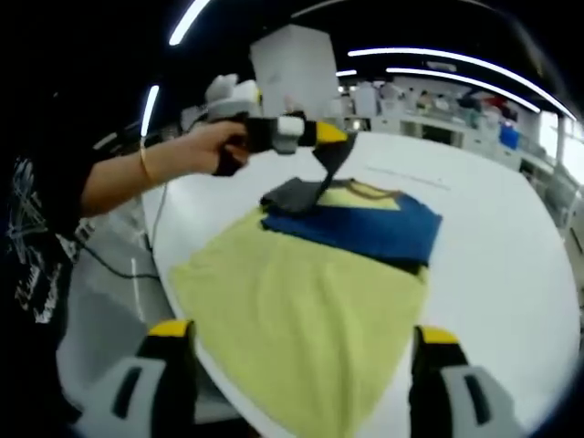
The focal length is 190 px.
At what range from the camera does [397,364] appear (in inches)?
5.41

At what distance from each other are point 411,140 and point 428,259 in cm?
89.3

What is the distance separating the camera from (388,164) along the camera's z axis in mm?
524

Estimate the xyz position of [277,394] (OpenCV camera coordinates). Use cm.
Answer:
(-2.1, 15.1, 13.6)

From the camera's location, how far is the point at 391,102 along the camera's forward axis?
1753 mm

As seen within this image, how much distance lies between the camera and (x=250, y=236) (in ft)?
1.12

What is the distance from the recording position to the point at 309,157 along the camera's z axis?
68.7 centimetres

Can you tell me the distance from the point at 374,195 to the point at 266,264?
261 mm

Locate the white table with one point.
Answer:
(493,237)

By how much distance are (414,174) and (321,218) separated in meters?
0.34

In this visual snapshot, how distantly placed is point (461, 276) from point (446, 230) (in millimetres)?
103

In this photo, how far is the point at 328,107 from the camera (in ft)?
7.58

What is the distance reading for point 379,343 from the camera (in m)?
0.16

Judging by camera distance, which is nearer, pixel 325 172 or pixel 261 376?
pixel 261 376

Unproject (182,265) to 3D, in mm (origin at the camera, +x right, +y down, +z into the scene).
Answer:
(-220, 55, 311)

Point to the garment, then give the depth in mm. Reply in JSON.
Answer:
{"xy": [310, 310], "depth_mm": 207}

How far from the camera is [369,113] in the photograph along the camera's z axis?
6.577 feet

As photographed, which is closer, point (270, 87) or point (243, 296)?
point (243, 296)

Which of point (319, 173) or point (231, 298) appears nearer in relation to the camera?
point (231, 298)
